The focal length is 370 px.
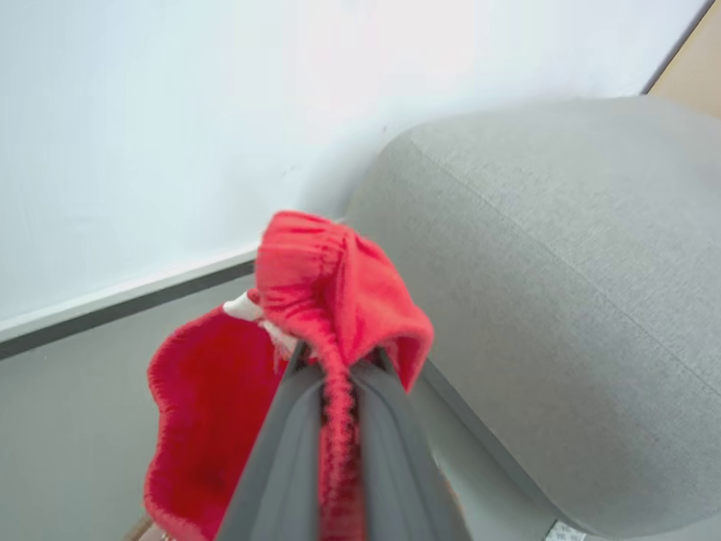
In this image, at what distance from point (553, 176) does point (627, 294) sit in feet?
0.535

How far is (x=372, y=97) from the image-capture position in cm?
58.9

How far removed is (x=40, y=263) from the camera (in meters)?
0.409

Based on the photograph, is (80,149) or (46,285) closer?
(80,149)

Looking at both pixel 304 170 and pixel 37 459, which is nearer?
pixel 37 459

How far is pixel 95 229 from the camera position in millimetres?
430

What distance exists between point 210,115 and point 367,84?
0.249m

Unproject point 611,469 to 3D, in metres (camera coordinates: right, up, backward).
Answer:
(0.252, -0.200, -0.367)

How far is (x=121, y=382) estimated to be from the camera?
18.67 inches

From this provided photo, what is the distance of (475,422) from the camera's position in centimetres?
50.3

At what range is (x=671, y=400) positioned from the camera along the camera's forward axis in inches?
12.92

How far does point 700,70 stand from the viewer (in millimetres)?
1108

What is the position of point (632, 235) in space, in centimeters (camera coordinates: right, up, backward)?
(28.5, 3.7, -40.1)

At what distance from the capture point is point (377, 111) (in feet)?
2.020

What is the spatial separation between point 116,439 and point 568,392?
1.746 ft

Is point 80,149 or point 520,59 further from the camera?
point 520,59

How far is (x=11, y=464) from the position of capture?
1.213 ft

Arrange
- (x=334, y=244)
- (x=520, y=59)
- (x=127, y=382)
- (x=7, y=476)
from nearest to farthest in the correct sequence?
(x=334, y=244) → (x=7, y=476) → (x=127, y=382) → (x=520, y=59)

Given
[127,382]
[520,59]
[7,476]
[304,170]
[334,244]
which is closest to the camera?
[334,244]

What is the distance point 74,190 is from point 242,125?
21.5 centimetres

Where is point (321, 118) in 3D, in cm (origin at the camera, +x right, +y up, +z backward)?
(-5.9, 22.7, -55.0)

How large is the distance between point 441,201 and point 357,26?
0.851ft

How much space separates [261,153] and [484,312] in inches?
14.56
